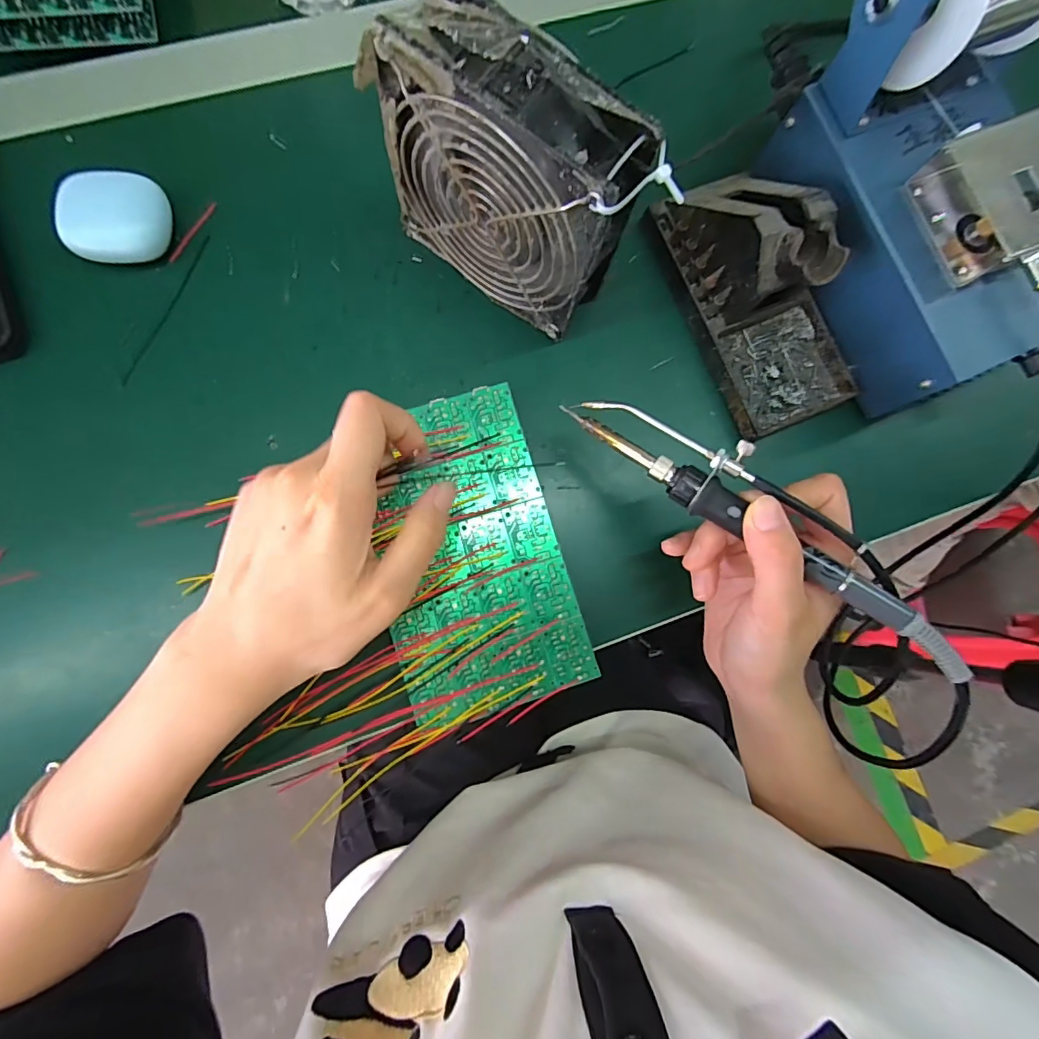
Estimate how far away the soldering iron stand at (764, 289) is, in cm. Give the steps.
Edge pixels: (725, 177), (820, 414)
True size parallel to the image plane ≈ 15.0 cm
Size in pixels = sqrt((820 - 725)^2 + (414 - 177)^2) = 255 px
Focal length ≈ 500 px
Distance = focal length * true size / size in pixels = 500 * 15.0 / 255 = 29.4 cm
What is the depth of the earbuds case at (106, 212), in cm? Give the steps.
Edge pixels: (53, 219), (174, 219)
True size parallel to the image plane ≈ 6.7 cm
Size in pixels = 174 - 53 = 121 px
Distance = focal length * true size / size in pixels = 500 * 6.7 / 121 = 27.7 cm
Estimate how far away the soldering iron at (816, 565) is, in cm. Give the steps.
Edge pixels: (561, 407), (972, 673)
True size parallel to the image plane ≈ 22.7 cm
Size in pixels = sqrt((972 - 561)^2 + (673 - 407)^2) = 490 px
Distance = focal length * true size / size in pixels = 500 * 22.7 / 490 = 23.2 cm
